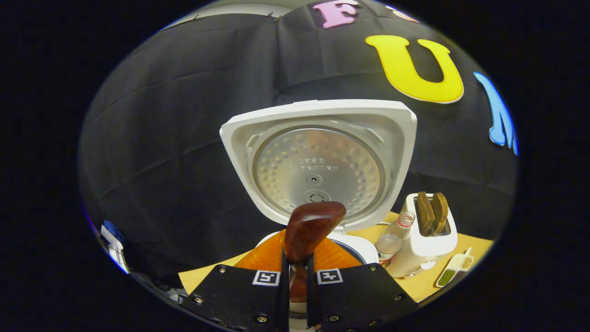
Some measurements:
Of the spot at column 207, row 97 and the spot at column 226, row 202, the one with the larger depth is the spot at column 226, row 202.
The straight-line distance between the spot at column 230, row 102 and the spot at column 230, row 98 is 2.2 cm.
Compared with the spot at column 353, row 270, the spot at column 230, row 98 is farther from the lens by 61.6 cm.
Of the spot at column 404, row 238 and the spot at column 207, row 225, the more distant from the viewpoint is the spot at column 207, row 225.
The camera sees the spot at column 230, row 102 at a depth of 68.6 cm.
